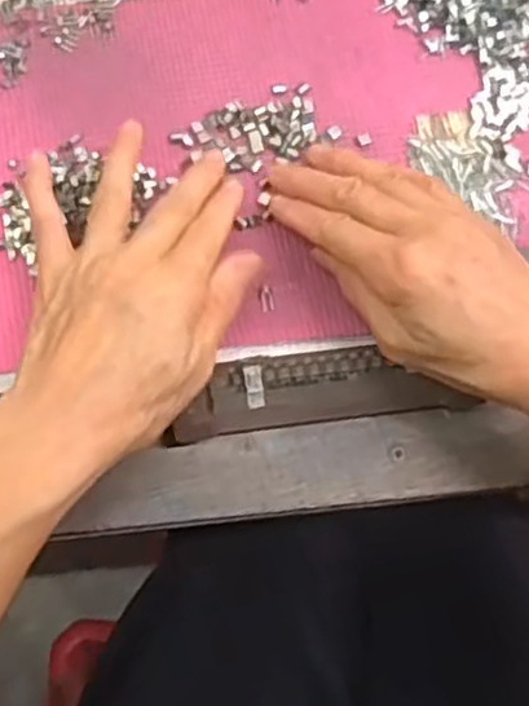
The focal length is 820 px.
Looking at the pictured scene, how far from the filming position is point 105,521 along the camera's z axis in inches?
15.36

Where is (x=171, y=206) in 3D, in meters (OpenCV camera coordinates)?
(-0.043, -0.068, 0.372)

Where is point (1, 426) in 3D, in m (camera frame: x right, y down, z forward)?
(-0.106, 0.029, 0.324)

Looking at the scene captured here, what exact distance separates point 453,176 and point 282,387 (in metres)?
0.15

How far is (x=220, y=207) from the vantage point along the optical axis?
0.38m

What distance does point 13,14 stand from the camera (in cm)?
42.2

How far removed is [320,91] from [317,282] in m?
0.11

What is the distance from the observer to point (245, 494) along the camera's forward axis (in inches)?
16.04

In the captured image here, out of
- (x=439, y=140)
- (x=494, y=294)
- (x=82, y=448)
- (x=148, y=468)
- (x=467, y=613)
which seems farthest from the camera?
(x=467, y=613)

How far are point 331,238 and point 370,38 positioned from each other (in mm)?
147

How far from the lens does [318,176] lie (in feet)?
1.30

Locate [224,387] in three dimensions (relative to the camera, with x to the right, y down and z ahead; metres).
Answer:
(-0.020, 0.015, 0.393)

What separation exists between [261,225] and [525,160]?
14.7cm

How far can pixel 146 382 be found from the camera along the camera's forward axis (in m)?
0.33

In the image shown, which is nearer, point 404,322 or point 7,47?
point 404,322

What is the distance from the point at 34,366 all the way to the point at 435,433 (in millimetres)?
203

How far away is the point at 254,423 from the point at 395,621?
225 millimetres

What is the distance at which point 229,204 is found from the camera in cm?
38.5

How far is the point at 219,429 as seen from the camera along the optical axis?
15.58 inches

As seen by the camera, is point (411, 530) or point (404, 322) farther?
point (411, 530)

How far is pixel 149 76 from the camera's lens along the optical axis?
0.43m

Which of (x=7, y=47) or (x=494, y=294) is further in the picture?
(x=7, y=47)

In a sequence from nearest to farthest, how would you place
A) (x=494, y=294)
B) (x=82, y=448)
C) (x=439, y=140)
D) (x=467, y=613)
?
(x=82, y=448) < (x=494, y=294) < (x=439, y=140) < (x=467, y=613)
